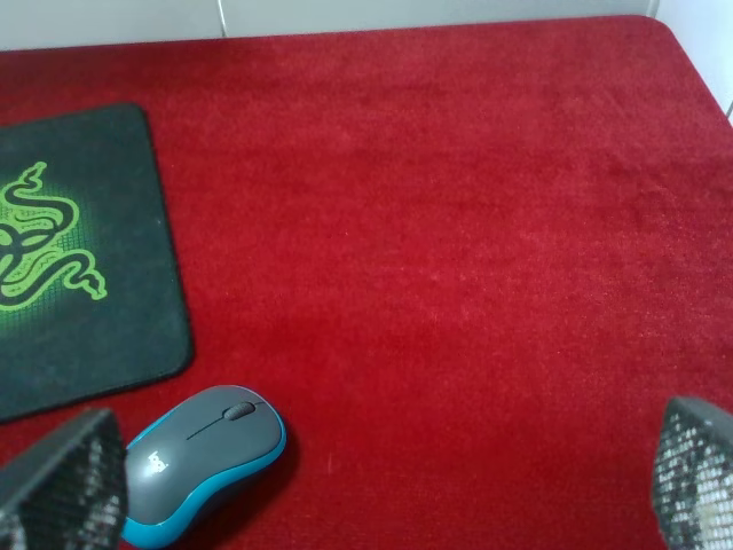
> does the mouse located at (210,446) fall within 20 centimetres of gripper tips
nope
